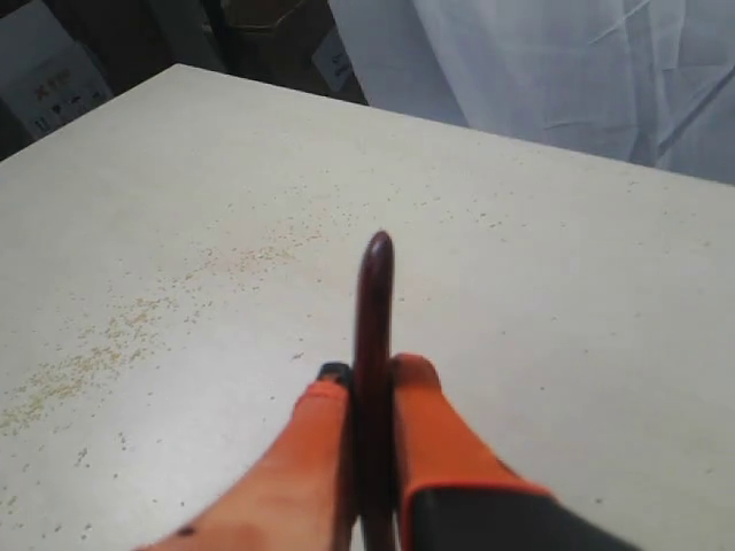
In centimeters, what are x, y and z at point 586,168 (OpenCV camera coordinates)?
(14.7, -5.6, 37.9)

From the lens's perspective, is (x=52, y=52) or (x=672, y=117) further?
(x=52, y=52)

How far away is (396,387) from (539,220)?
10.73 inches

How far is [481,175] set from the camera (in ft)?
1.318

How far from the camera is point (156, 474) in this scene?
0.926 feet

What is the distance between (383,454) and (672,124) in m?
0.469

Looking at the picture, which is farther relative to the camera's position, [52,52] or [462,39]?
[52,52]

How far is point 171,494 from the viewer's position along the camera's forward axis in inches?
10.71

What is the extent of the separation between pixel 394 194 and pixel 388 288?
312 millimetres

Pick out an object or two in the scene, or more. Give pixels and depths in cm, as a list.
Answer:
- dark handle (376, 299): 10.1 cm

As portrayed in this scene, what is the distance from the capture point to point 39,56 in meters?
1.209

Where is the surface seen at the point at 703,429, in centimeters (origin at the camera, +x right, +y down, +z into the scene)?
(13.9, 7.4, 23.6)

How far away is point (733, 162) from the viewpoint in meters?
0.457

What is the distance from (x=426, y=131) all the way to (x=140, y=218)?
0.809ft

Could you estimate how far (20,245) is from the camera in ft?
1.589

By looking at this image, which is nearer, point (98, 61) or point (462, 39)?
point (462, 39)

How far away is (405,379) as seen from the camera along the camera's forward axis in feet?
0.346

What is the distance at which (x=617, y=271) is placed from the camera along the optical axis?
12.12 inches
